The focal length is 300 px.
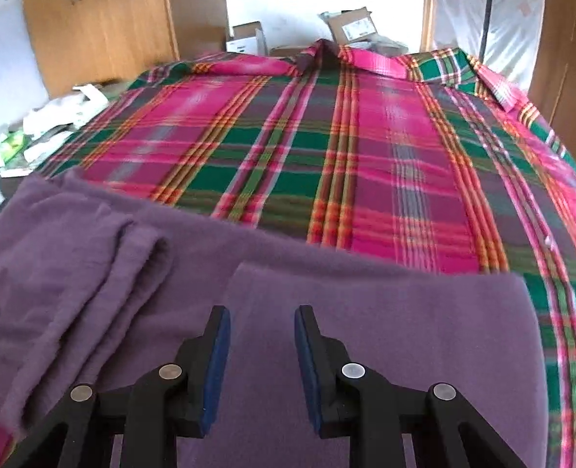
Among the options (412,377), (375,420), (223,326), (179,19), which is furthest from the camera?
(179,19)

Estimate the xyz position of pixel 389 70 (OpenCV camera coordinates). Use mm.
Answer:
(192, -298, 470)

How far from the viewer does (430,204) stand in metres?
0.24

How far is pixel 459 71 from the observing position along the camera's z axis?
1.433 feet

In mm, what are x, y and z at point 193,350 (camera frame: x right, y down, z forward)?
(-30, 38, 89)

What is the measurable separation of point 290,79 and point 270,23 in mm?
1188

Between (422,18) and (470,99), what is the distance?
3.730 feet

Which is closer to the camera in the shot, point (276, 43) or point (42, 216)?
point (42, 216)

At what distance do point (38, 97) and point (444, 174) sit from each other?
5.817ft

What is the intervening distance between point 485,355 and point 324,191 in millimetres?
180

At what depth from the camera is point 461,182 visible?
0.27 metres

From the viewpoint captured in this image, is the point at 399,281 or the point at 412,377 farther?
the point at 399,281

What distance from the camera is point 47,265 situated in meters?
0.17

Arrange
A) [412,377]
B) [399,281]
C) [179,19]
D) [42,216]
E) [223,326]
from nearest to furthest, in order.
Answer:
[223,326] → [412,377] → [399,281] → [42,216] → [179,19]

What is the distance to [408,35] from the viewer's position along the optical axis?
1204mm

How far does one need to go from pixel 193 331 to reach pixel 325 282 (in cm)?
7.8

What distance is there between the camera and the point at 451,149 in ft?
1.02

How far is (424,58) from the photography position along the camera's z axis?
45.3 centimetres

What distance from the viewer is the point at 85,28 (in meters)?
0.81

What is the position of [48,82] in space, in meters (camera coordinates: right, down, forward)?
(-1.191, -0.783, 1.007)

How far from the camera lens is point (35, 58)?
2.915ft

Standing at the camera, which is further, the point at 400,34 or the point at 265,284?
the point at 400,34

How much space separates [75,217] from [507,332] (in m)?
0.32
